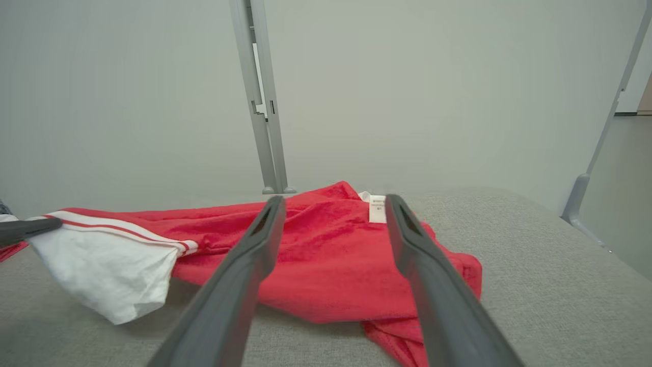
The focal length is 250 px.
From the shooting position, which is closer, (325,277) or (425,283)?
(425,283)

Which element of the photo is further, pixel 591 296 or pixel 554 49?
pixel 554 49

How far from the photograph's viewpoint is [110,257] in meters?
0.220

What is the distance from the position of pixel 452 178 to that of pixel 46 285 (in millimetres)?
890

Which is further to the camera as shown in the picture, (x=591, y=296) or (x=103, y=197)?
(x=103, y=197)

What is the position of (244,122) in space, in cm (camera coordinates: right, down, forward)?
(-23.3, -17.3, 72.0)

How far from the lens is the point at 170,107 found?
0.703 m

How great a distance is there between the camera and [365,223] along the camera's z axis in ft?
0.954

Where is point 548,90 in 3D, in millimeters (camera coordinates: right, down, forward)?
(605, -252, 665)

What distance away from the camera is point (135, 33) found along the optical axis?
2.046ft

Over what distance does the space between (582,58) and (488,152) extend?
1.071 feet

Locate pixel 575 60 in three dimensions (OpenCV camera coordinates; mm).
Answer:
(658, -324, 632)

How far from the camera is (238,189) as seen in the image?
31.78 inches

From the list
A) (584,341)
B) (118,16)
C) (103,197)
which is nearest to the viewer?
(584,341)

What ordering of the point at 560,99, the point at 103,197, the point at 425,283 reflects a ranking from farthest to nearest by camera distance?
1. the point at 103,197
2. the point at 560,99
3. the point at 425,283

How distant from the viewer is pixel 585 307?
0.759ft

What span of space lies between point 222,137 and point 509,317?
742 mm

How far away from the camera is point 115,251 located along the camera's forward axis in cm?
22.3

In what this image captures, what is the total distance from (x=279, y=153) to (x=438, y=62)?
49.2 centimetres

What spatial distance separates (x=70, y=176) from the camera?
0.797 metres

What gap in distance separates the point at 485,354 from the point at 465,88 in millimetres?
761

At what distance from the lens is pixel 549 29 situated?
1.984ft

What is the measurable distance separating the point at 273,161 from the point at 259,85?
21.8 cm
